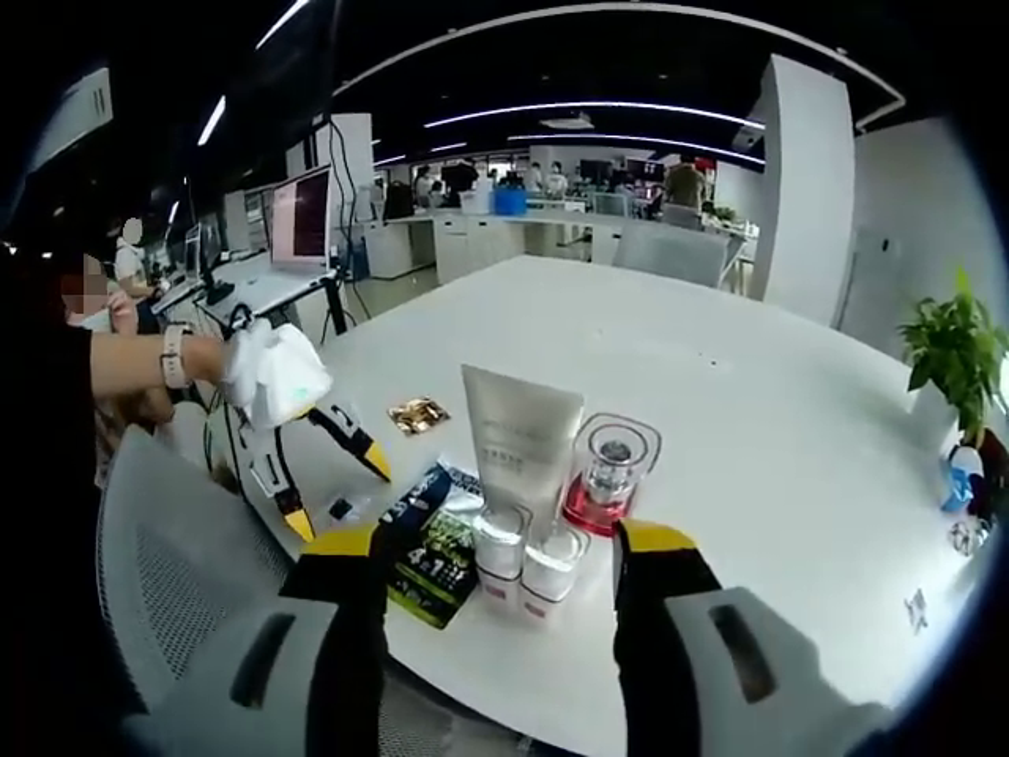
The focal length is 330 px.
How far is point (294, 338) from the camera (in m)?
0.208
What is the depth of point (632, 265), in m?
1.133
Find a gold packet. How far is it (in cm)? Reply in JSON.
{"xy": [417, 413], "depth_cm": 42.3}
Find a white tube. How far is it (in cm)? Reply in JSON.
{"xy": [516, 432], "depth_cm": 15.4}
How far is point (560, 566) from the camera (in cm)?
14.0
